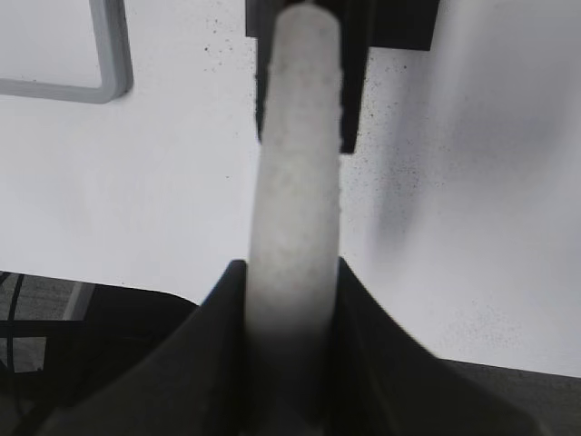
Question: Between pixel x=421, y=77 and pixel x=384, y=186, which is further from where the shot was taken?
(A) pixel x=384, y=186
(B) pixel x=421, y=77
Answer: A

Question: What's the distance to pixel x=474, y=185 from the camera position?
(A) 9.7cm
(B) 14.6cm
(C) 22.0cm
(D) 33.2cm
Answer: C

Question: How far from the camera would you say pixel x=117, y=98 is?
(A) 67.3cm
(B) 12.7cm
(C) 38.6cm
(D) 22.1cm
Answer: D

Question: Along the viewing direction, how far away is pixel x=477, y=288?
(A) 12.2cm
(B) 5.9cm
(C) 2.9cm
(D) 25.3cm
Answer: D

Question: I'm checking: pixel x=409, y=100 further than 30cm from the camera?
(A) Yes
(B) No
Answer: B

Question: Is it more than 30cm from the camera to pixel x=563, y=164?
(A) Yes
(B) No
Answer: B

